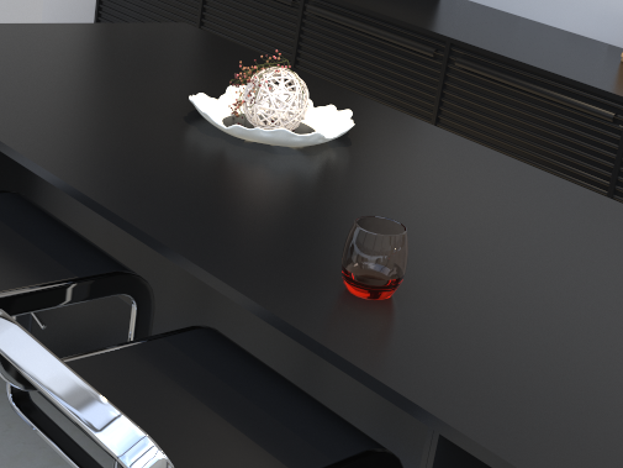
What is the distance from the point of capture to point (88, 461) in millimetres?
2132

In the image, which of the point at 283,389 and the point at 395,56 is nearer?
the point at 283,389

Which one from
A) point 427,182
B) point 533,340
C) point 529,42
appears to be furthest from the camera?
point 529,42

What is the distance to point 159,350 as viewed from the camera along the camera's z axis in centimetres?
162

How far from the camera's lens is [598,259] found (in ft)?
6.23

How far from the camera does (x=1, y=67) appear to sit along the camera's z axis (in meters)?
2.47

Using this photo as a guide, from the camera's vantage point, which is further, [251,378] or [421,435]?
[421,435]

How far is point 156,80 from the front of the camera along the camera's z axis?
101 inches

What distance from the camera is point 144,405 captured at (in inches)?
58.3

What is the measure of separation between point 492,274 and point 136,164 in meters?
0.68

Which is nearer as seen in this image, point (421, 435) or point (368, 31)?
point (421, 435)

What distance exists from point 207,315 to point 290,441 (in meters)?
0.76

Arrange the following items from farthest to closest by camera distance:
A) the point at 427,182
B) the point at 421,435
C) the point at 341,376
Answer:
the point at 427,182 > the point at 341,376 > the point at 421,435

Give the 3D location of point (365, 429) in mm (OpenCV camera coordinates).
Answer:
(94, 330, 1898)

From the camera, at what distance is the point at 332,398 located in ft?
6.40

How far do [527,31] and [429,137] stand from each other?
1.82 meters

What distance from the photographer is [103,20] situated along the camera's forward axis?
527 centimetres

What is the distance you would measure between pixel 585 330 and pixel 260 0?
309 cm

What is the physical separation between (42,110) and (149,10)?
9.49ft

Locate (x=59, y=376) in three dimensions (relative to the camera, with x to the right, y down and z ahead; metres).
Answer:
(-0.28, 0.16, 1.31)

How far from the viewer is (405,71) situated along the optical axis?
3.91m

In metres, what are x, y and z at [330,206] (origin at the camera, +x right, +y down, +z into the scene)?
(0.03, -0.05, 1.95)

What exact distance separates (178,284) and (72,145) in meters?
0.37
